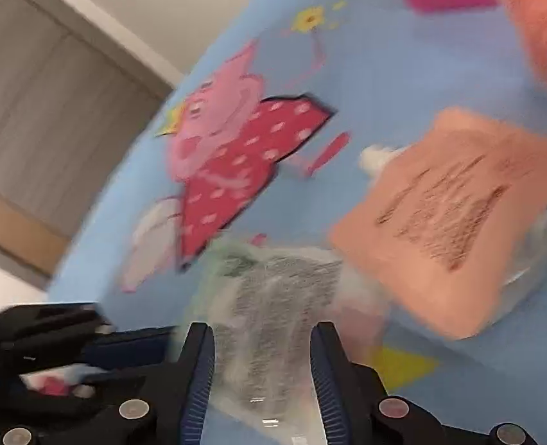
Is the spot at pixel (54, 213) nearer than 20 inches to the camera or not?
no
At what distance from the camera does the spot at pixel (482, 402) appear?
Maybe 9.2 centimetres.
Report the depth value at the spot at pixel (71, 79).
Estimated at 115.3 centimetres.
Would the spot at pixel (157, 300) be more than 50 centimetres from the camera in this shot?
no
